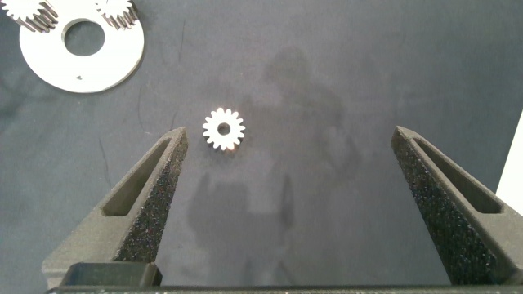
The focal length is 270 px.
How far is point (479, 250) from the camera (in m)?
0.072
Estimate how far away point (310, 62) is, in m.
0.367
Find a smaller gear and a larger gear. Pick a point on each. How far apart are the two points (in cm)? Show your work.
Smaller gear: pixel (224, 122), depth ≈ 31.3 cm
Larger gear: pixel (31, 12), depth ≈ 29.3 cm
Gap across the image ≈ 24.2 cm
Depth gap = 31.3 − 29.3 = 2.0 cm
Distance = √(gap across the image² + depth gap²) = √(24.2² + 2.0²) = 24.3 cm
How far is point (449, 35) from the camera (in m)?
0.403
